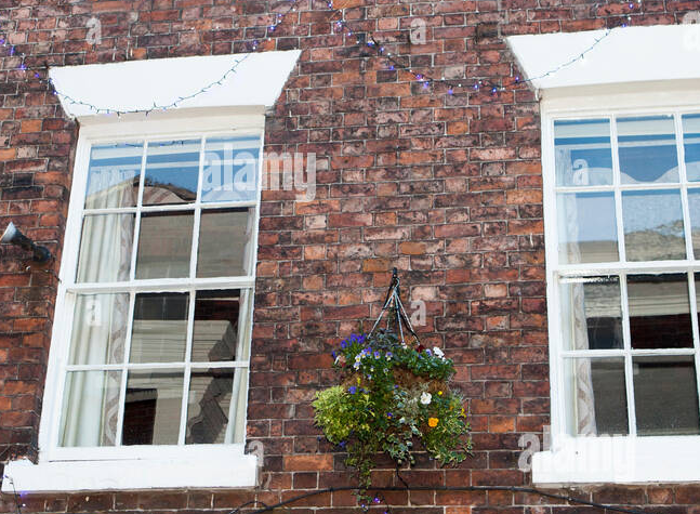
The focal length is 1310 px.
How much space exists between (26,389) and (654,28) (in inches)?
155

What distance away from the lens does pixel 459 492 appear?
642 cm

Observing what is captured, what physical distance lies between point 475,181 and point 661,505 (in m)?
1.95

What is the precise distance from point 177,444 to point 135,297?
0.91m

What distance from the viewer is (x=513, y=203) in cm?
707

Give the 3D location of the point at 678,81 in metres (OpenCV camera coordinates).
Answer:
(1.78, -0.95, 7.25)

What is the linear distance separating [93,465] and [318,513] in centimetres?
119

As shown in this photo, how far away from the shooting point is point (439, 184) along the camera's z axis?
23.5 feet

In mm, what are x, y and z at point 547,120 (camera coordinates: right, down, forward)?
(1095, -758, 7360)

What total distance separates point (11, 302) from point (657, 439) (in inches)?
137

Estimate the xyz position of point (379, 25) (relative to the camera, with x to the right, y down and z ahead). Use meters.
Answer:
(0.17, -1.35, 7.64)

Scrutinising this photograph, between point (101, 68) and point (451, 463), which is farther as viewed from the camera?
point (101, 68)

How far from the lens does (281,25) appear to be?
773cm

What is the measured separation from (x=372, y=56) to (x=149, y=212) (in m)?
1.57

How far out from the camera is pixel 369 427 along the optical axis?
6.20m

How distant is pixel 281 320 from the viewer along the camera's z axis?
6936 millimetres

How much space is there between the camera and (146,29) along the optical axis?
785 cm

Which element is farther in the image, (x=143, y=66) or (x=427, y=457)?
(x=143, y=66)

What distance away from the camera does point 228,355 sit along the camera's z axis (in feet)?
23.3

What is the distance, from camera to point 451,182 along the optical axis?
23.5ft
